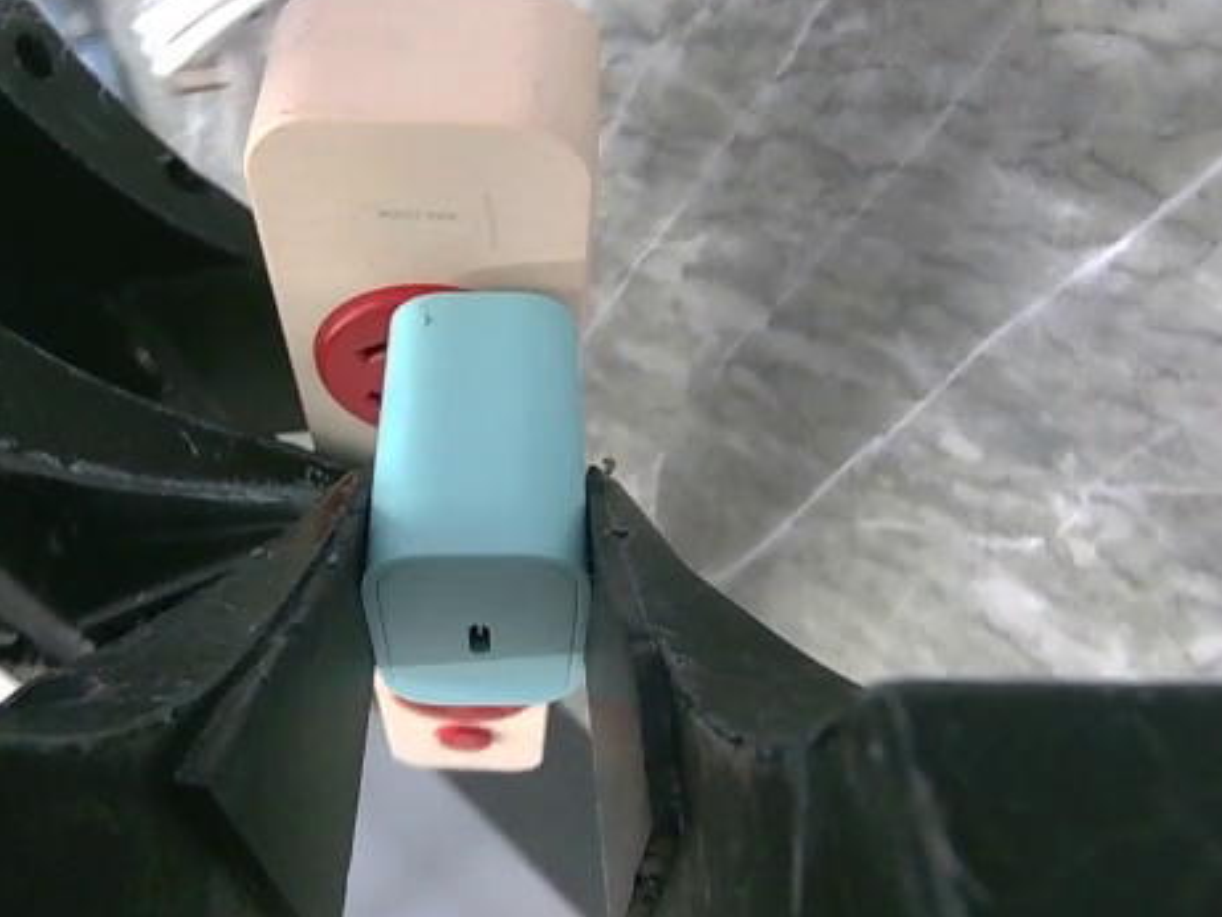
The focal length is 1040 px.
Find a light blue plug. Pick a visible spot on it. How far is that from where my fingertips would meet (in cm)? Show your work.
Where the fingertips would meet: at (484, 493), depth ≈ 14.9 cm
Light blue plug: at (481, 539), depth ≈ 12.4 cm
Forward = object depth - fingertip depth = 12.4 - 14.9 = -2.5 cm
Right of the fingertips ≈ 0.1 cm
Down from the fingertips ≈ 0.2 cm
Total distance = √(forward² + right² + down²) = √((-2.5)² + 0.1² + 0.2²) = 2.5 cm
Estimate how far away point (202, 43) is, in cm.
32.5
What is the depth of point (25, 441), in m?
0.15
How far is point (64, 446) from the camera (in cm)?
15.2
